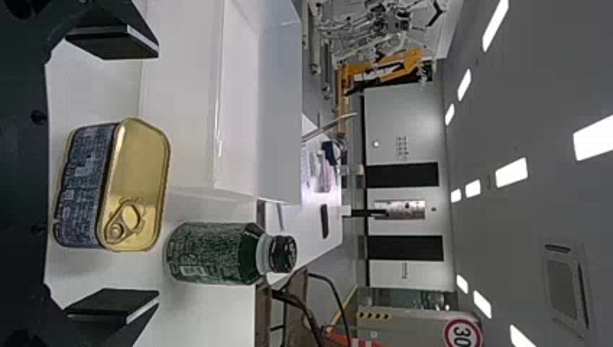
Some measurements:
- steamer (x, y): not in view
